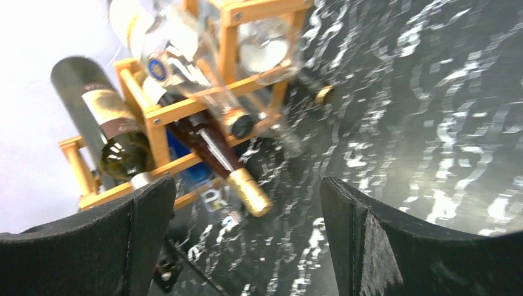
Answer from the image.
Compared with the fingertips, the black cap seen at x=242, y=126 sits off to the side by 0.011m to the left.
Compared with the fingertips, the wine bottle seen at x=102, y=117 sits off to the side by 0.199m to the left.
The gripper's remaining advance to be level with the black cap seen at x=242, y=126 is 0.114m.
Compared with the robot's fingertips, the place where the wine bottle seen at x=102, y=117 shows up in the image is higher.
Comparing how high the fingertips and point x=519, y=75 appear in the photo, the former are lower.
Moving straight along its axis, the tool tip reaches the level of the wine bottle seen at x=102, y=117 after 0.177m.
